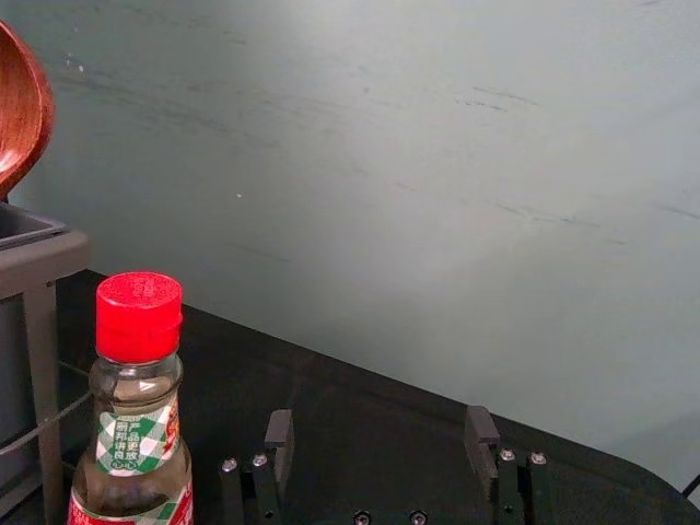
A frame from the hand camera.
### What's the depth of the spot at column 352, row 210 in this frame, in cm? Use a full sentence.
The distance from the camera to the spot at column 352, row 210 is 68.3 centimetres.

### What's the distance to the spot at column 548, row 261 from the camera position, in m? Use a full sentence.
Seen from the camera, the spot at column 548, row 261 lies at a depth of 0.632 metres.

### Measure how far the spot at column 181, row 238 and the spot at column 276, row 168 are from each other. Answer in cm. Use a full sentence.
distance from the spot at column 181, row 238 to the spot at column 276, row 168 is roughly 23.6 centimetres

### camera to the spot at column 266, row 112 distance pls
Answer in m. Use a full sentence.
Measured from the camera, the spot at column 266, row 112 is 0.668 metres away.

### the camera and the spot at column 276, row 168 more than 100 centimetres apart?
No

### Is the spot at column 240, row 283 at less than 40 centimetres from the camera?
No

